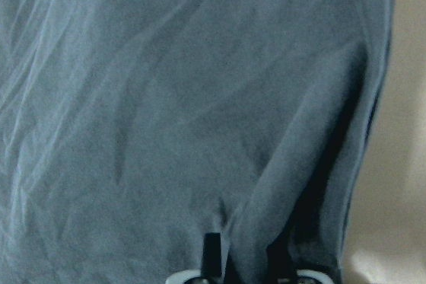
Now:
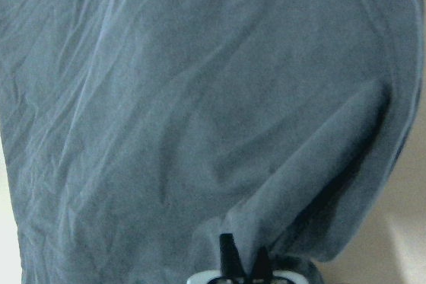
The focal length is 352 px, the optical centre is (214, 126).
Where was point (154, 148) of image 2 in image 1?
[109, 121]
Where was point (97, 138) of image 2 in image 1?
[51, 113]
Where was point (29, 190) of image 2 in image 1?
out of view
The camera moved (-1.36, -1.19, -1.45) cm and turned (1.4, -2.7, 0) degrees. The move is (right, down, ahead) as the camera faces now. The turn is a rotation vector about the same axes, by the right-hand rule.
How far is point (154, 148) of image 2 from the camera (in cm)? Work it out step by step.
Match in image 1: (109, 121)
Lens distortion: small
With the camera's turn undone = (109, 121) rotated by (-1.4, 2.7, 0) degrees = (127, 130)
Shift in x = 127 - 154 = -27 px
Pixels from centre = 127 - 214 = -87 px
Depth = (focal length * move right - pixels from centre * move ahead) / shift = (352 * (-1.36) - (-87) * (-1.45)) / (-27) = (-478.72 - 126.15) / (-27) = -604.87 / (-27) = 22.4 cm
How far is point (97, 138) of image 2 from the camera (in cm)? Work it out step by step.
Match in image 1: (51, 113)
Lens distortion: small
With the camera's turn undone = (51, 113) rotated by (-1.4, 2.7, 0) degrees = (71, 122)
Shift in x = 71 - 97 = -26 px
Pixels from centre = 71 - 214 = -143 px
Depth = (focal length * move right - pixels from centre * move ahead) / shift = (352 * (-1.36) - (-143) * (-1.45)) / (-26) = (-478.72 - 207.35) / (-26) = -686.07 / (-26) = 26.4 cm
